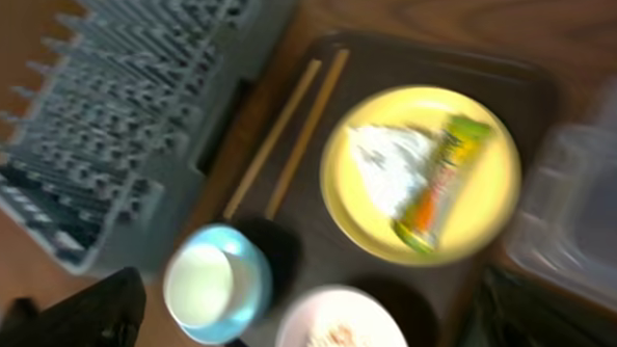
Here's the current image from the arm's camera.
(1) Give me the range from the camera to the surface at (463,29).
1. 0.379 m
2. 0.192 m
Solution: 1.
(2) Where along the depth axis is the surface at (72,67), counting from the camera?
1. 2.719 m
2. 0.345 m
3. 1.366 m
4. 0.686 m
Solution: 4.
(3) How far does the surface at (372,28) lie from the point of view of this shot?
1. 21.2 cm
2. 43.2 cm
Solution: 2.
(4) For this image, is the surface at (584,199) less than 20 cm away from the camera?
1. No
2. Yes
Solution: 1.
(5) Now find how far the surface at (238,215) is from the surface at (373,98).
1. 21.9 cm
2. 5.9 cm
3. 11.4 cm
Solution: 1.
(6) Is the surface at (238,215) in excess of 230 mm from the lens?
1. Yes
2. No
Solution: 1.
